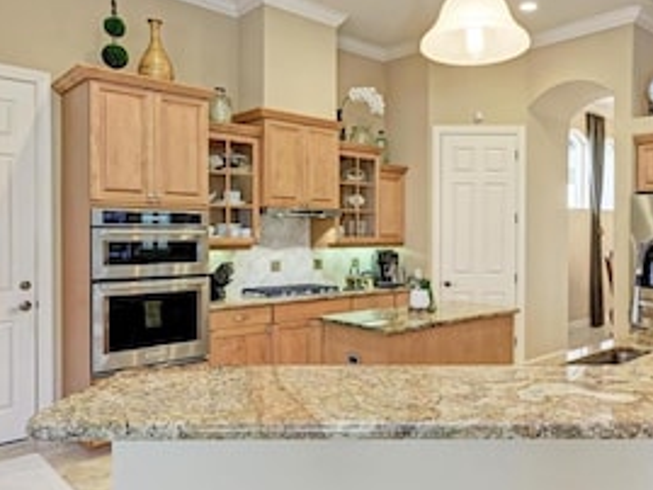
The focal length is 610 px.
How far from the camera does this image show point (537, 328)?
573 cm

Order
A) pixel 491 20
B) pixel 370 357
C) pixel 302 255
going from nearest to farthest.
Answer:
pixel 491 20 < pixel 370 357 < pixel 302 255

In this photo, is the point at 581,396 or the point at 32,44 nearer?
the point at 581,396

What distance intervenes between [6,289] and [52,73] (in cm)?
144

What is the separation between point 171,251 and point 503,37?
2.92 metres

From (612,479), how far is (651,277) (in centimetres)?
423

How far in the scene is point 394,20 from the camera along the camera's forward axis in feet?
17.9

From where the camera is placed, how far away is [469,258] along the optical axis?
5782 millimetres

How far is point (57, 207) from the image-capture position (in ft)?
14.4

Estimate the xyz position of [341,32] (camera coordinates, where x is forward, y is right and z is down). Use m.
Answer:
(5.87, 0.20, -2.03)

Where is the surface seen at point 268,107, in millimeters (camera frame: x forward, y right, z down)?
(5050, -411, -1107)

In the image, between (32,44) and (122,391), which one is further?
(32,44)

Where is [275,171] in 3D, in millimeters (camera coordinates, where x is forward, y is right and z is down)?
(5018, -350, -596)

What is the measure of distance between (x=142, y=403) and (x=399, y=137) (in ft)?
16.9

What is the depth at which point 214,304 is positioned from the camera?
463 centimetres

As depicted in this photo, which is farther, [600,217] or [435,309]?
[600,217]

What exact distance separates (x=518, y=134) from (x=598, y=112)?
3379mm

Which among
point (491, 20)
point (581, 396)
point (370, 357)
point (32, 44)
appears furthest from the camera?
point (32, 44)

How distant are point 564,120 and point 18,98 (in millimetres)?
4695

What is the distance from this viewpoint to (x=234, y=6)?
520 cm

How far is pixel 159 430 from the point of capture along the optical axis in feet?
3.93

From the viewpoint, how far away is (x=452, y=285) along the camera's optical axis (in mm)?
5840

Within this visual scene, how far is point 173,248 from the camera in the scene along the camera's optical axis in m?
4.32
